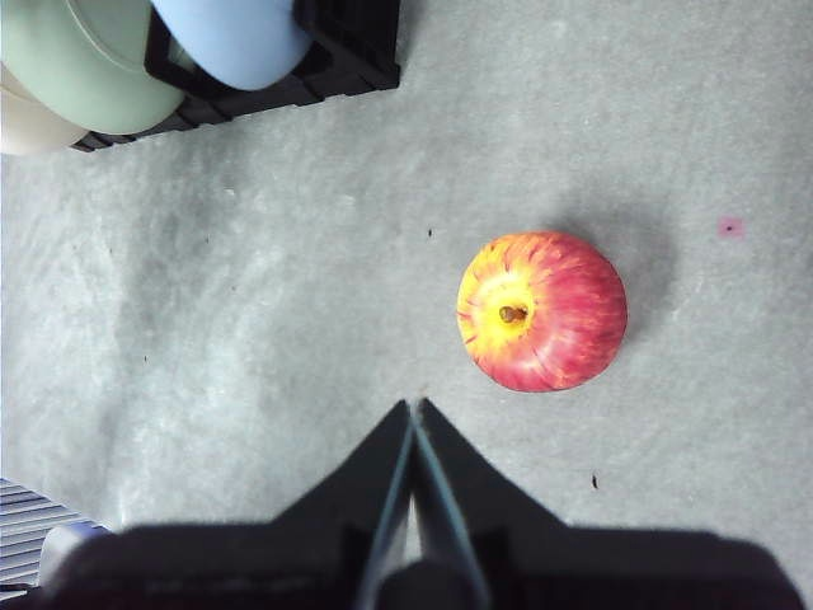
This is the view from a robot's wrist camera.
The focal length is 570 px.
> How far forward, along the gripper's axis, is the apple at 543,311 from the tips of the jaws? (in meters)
Close to 0.102m.
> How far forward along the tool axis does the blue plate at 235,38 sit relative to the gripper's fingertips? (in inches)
8.0in from the fingertips.
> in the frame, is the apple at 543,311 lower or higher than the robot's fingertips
In the frame, the apple at 543,311 appears higher than the robot's fingertips.
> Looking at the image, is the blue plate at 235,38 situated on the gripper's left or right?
Looks like left.
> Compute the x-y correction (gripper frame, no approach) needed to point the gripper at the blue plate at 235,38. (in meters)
It's 0.090m to the left and 0.092m up.
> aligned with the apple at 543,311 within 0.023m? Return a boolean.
false
